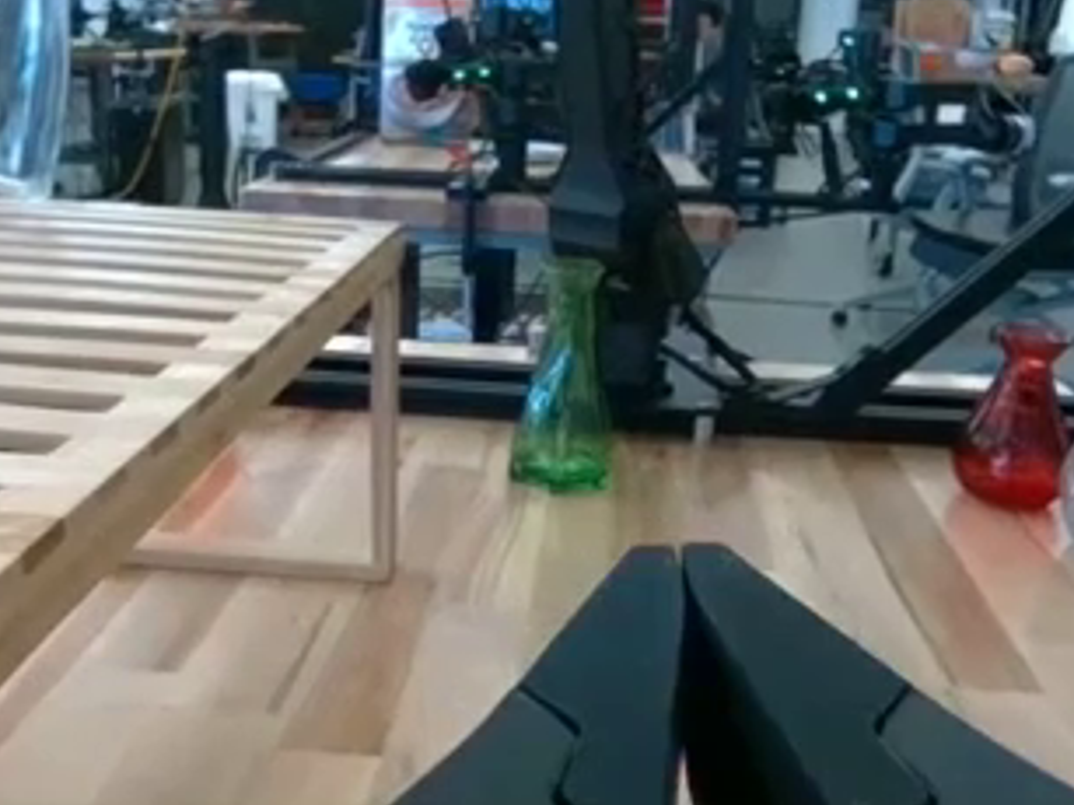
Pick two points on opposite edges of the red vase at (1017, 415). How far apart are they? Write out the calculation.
True size ~ 11.6 cm
Opposite edges: (998, 506), (1038, 318)
Apparent size = sqrt((1038 - 998)**2 + (506 - 318)**2) = 192 px
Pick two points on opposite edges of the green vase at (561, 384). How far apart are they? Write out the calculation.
True size ~ 14.2 cm
Opposite edges: (561, 260), (561, 491)
Apparent size = 491 - 260 = 231 px
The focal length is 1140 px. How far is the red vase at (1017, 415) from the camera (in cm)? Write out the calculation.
Depth = focal length * true size / apparent size = 1140 * 11.6 / 192 = 68.9 cm
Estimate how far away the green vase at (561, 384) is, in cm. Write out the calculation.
Depth = focal length * true size / apparent size = 1140 * 14.2 / 231 = 70.1 cm
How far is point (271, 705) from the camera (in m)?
0.436
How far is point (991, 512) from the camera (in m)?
0.659
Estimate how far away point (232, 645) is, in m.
0.474
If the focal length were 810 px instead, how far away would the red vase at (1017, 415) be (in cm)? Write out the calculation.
Depth = focal length * true size / apparent size = 810 * 11.6 / 192 = 48.9 cm
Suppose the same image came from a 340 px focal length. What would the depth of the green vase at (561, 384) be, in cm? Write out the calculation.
Depth = focal length * true size / apparent size = 340 * 14.2 / 231 = 20.9 cm
